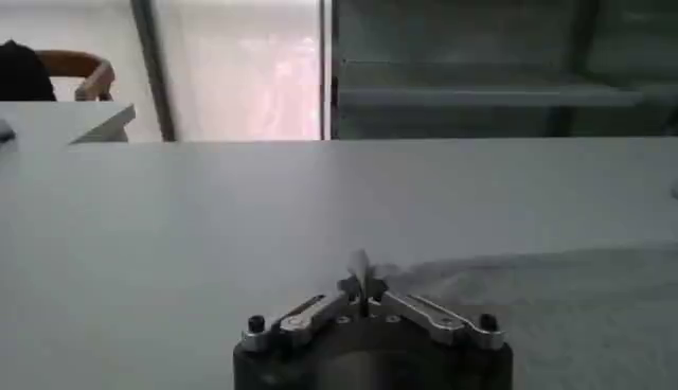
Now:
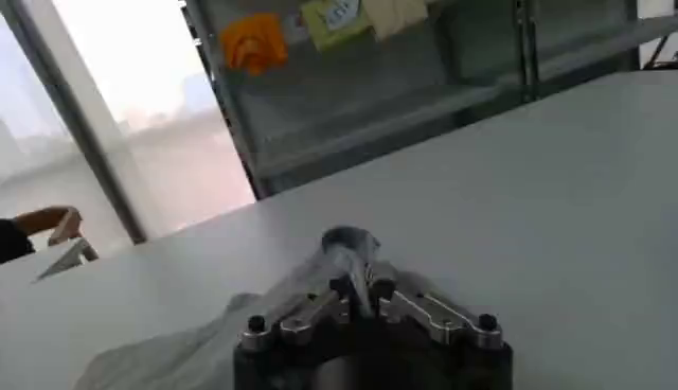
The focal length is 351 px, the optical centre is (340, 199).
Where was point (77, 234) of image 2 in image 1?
[107, 96]
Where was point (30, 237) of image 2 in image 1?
[52, 80]
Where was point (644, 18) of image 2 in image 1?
out of view
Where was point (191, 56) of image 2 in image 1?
out of view
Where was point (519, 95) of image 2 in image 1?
[662, 115]
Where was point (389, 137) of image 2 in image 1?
[477, 108]
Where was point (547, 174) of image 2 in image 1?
out of view
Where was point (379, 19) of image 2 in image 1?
out of view
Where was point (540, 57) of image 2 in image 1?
out of view
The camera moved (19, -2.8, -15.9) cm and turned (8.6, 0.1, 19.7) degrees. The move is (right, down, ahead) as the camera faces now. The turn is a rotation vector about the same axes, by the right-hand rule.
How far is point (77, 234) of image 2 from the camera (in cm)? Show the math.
In image 1: (107, 96)
Lens distortion: small
Without the rotation = (107, 96) rotated by (-8.6, -0.1, -19.7) degrees = (98, 232)
Parallax in x = 98 - 77 = 21 px
Pixels from centre = 98 - 340 = -242 px
Depth = (focal length * move right - pixels from centre * move ahead) / parallax = (351 * 19 - (-242) * (-15.9)) / 21 = (6669 - 3847.8) / 21 = 2821.2 / 21 = 134.3 cm
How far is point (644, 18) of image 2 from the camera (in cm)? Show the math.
In image 1: out of view, so can't triangulate
Estimated depth ~ 163.2 cm
